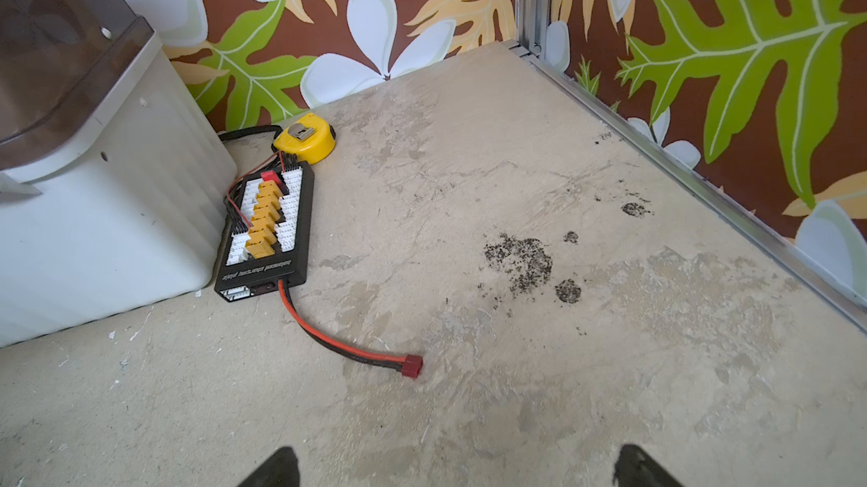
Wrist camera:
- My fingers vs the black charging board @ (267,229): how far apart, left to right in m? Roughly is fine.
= left by 0.16
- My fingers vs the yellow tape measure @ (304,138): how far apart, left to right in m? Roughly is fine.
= left by 0.16
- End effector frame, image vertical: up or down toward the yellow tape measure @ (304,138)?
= up
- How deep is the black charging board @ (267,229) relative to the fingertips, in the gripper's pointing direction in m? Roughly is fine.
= 0.22
